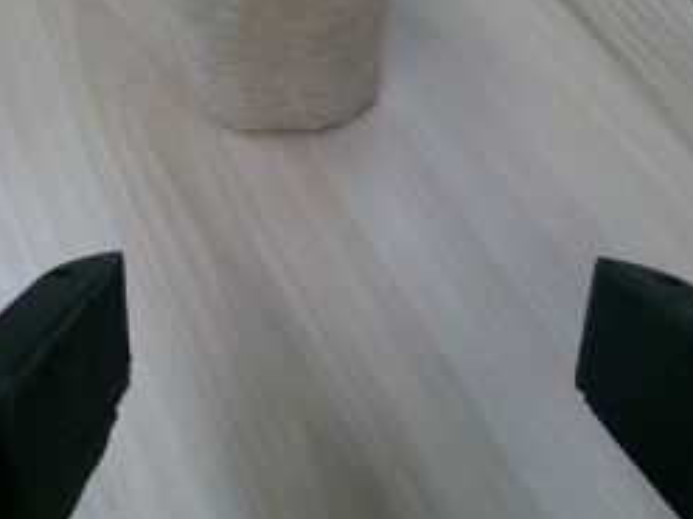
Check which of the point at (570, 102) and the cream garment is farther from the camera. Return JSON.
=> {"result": null}
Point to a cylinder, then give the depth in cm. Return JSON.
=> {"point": [281, 21], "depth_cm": 13.8}
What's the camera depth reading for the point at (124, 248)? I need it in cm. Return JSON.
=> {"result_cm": 16.6}
